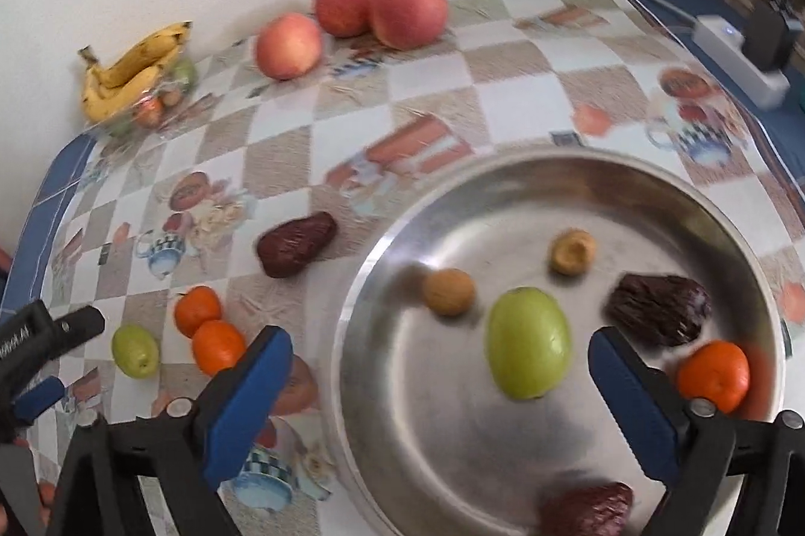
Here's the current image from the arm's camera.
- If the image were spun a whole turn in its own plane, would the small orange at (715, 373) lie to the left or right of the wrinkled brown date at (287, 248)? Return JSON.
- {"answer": "right"}
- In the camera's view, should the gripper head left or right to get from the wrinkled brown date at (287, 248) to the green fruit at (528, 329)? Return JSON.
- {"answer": "right"}
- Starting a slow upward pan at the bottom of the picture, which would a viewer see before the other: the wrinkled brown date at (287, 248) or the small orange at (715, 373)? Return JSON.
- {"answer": "the small orange"}
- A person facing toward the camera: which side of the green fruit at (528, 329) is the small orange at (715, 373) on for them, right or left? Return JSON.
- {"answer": "left"}
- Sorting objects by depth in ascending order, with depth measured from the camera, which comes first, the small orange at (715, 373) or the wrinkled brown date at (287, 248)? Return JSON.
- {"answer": "the small orange"}
